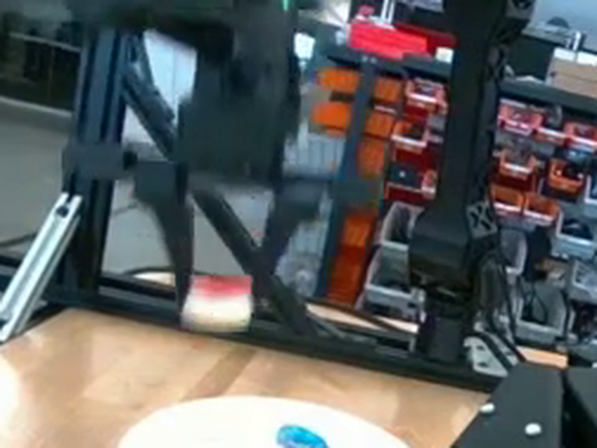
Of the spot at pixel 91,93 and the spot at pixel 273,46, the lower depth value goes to the spot at pixel 273,46.
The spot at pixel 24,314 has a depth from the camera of 0.70 m.
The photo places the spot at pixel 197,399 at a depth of 0.56 m.
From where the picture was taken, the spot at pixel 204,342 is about 0.74 m away.
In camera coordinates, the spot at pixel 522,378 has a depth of 0.09 m.
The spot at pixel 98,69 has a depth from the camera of 0.73 m.
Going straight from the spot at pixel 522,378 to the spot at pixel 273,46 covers 0.39 m.
